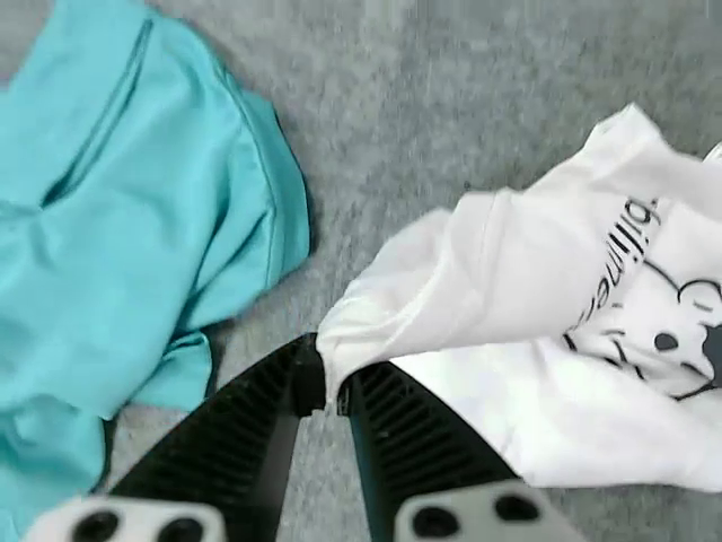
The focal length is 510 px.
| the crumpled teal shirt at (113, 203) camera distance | 24.8 cm |
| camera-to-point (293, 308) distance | 26.8 cm |
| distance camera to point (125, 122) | 25.2 cm |
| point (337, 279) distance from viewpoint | 26.5 cm |
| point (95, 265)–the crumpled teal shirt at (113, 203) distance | 3.1 cm |
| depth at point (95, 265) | 24.8 cm |
